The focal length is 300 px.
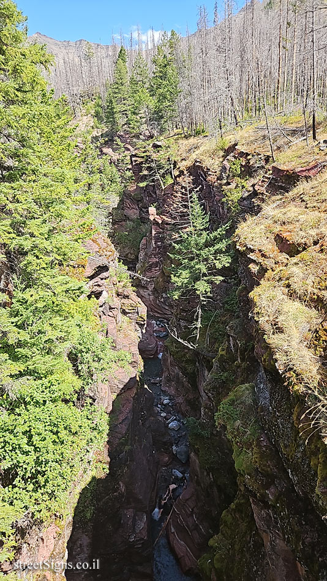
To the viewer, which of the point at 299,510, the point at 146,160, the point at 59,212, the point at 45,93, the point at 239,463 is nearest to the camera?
the point at 299,510

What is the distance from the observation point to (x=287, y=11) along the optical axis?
28.0 meters

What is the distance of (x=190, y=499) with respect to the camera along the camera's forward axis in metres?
14.2

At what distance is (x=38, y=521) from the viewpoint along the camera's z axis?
328 inches

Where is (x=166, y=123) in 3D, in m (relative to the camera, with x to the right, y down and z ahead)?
(0.38, -23.32, 41.28)

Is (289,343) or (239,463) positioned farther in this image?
(239,463)

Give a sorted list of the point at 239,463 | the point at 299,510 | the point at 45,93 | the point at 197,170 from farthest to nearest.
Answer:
the point at 197,170 → the point at 45,93 → the point at 239,463 → the point at 299,510

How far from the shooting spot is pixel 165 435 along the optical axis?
65.3 feet

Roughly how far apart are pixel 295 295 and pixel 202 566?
36.6 ft

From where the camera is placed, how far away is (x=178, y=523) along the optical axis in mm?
14242

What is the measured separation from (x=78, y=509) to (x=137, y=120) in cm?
4487

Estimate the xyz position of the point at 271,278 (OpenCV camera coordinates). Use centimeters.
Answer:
(303, -33, 830)

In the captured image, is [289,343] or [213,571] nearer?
[289,343]

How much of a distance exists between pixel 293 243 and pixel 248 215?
21.9ft

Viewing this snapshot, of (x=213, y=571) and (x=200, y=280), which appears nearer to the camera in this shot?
(x=213, y=571)

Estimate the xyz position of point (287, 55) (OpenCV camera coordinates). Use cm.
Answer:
(1524, -2886, 3644)

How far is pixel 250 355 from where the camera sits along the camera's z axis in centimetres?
1142

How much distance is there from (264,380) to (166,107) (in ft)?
129

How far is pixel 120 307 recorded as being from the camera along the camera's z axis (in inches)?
922

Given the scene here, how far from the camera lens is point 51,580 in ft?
28.4

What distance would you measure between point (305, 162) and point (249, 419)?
44.9 feet

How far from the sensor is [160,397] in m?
24.1

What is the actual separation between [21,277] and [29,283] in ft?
0.99
